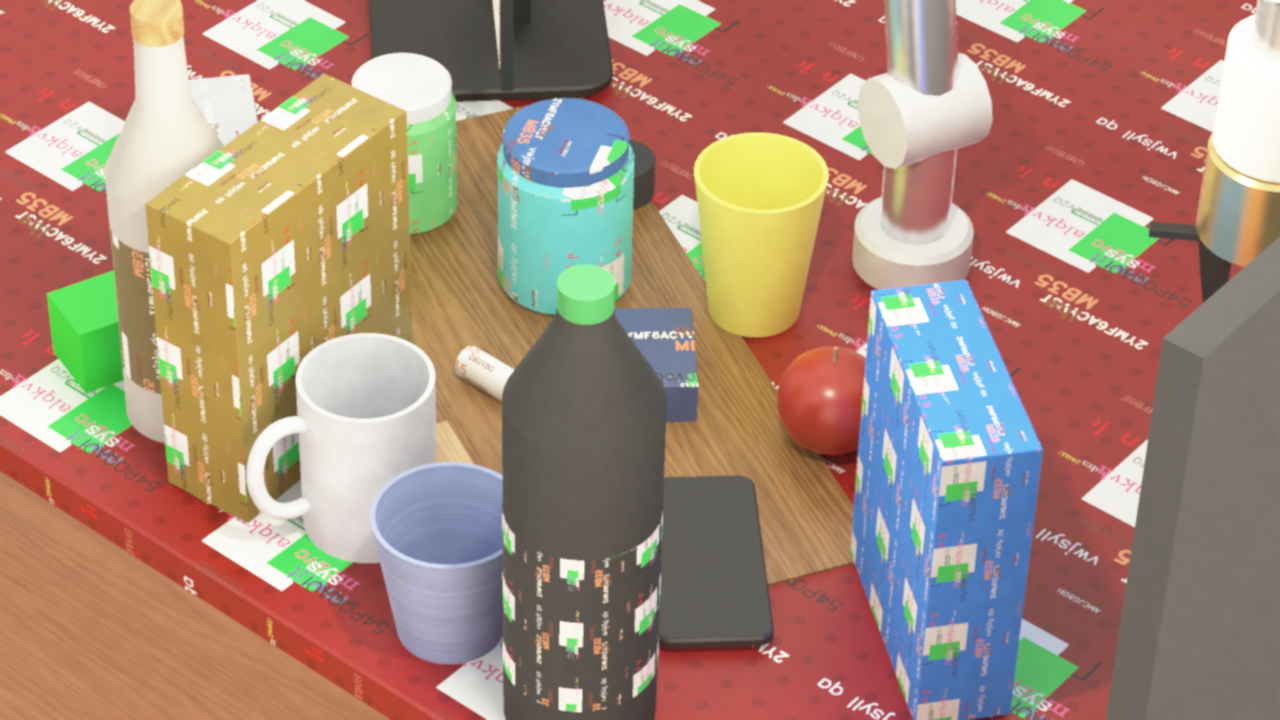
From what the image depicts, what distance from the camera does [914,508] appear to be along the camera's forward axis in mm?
1968

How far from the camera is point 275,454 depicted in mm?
2139

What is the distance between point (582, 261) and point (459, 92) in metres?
0.26

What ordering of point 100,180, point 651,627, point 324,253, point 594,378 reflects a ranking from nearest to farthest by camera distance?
1. point 594,378
2. point 651,627
3. point 324,253
4. point 100,180

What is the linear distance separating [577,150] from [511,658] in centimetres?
40.0

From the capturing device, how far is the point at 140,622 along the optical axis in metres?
3.14

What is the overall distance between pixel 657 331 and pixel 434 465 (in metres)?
0.24

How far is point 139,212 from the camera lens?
2090 millimetres

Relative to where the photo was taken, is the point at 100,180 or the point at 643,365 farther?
the point at 100,180

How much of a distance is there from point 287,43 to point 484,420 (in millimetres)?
442

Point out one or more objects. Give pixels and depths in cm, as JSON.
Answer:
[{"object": "bottle", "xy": [582, 515], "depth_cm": 188.1}]

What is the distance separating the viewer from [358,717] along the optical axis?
10.016 feet

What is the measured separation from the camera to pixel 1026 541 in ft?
6.39

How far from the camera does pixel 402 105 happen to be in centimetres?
230.0

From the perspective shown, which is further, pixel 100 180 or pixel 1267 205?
pixel 100 180

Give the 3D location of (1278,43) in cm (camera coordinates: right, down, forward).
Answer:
(33.8, -16.7, 187.1)

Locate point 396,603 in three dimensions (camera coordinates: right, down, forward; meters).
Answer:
(-0.140, 0.140, 2.040)

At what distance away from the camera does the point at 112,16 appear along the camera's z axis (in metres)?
2.56
